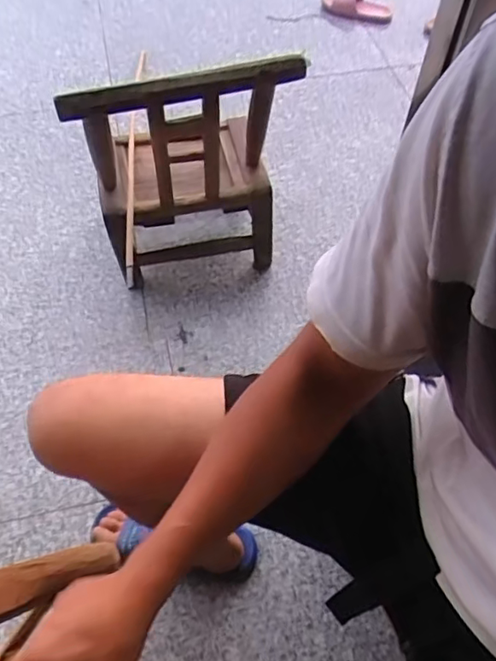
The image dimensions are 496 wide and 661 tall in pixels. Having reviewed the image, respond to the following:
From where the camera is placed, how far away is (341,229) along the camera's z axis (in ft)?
4.01

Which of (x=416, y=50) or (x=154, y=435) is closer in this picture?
(x=154, y=435)

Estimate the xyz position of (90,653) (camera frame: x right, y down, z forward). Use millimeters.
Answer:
(-113, 231, 401)

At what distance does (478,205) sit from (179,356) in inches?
32.72

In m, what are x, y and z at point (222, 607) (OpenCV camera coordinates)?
(-0.038, 0.409, 0.828)

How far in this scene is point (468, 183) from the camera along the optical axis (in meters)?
0.26

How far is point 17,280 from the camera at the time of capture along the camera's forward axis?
3.804 ft

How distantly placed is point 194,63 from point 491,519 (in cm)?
149.9

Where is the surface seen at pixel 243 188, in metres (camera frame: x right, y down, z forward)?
(-0.008, -0.258, 1.024)

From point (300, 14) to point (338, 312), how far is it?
1.54 m

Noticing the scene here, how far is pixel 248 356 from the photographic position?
105.4 cm

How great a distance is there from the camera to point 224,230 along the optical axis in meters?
1.24

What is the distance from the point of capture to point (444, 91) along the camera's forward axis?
272 mm

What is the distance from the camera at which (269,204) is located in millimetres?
1043

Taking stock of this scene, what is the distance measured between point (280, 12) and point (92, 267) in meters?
0.99

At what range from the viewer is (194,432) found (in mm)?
509

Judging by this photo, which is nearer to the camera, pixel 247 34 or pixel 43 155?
pixel 43 155

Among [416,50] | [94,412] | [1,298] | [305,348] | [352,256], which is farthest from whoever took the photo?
[416,50]

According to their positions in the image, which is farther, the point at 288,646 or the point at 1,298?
the point at 1,298

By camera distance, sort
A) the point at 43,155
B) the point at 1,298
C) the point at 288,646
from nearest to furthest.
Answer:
the point at 288,646
the point at 1,298
the point at 43,155

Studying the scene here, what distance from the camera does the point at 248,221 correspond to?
123.2 cm

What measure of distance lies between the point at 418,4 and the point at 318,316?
1.57m

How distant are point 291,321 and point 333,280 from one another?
28.06 inches
